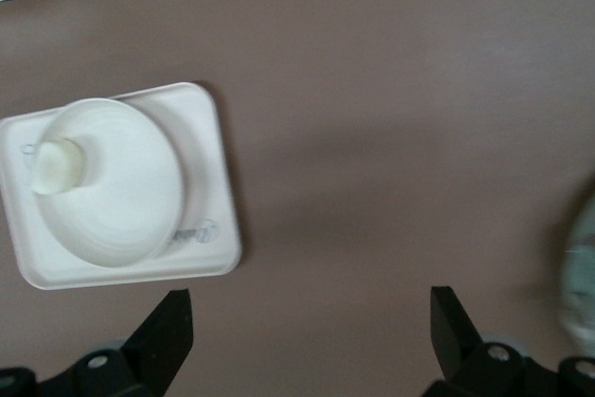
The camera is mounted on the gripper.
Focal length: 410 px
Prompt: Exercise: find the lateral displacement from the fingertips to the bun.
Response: left: 30.2 cm

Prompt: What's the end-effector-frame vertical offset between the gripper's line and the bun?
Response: up: 0.6 cm

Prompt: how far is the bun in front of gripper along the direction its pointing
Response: 29.5 cm

